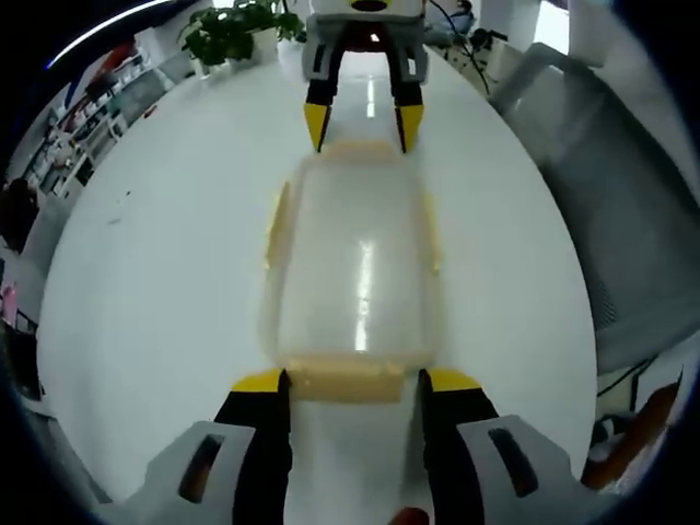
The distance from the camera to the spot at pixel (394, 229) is 16.7 cm.
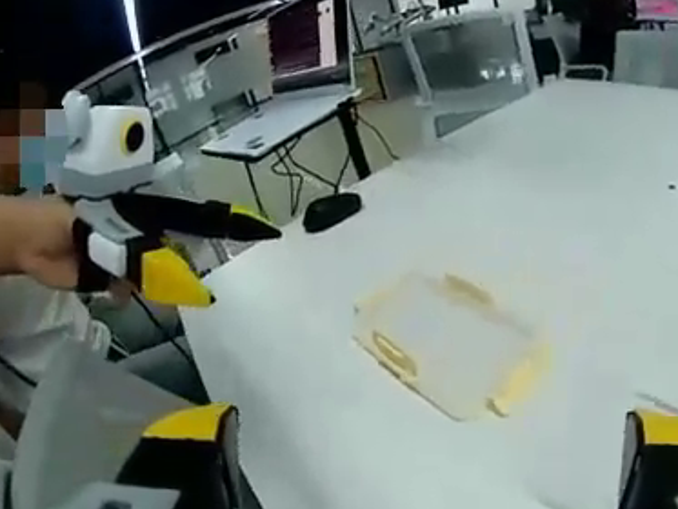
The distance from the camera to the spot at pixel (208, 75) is 476.5 cm.
